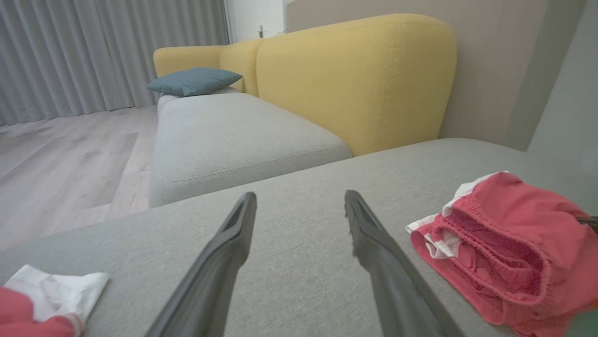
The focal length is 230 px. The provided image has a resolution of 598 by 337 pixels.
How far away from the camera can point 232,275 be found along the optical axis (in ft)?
0.24

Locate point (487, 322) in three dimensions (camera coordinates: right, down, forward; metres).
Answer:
(0.160, 0.122, 0.184)

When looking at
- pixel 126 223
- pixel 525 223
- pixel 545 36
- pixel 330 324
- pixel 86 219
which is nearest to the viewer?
pixel 330 324

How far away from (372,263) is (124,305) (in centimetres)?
24.1

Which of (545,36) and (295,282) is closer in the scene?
(295,282)

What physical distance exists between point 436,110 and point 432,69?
135mm

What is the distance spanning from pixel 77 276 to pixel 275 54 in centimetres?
119.5

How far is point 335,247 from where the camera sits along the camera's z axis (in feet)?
0.84

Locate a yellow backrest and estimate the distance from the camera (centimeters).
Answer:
(354, 79), 68.0 centimeters

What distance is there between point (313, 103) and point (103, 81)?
3.24 m

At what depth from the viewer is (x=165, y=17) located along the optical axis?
279.3cm

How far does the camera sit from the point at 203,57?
2.40 meters

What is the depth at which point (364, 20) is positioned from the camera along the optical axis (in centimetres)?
66.8

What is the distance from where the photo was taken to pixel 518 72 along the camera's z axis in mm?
573

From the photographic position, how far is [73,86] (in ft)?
8.66

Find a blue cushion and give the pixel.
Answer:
(194, 81)

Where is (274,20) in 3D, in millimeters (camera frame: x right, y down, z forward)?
(-195, -1249, 1775)

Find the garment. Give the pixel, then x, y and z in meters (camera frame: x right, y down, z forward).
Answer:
(504, 252), at (0.175, 0.063, 0.187)

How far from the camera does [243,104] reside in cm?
108.2

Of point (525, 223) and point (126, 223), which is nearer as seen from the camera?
point (525, 223)
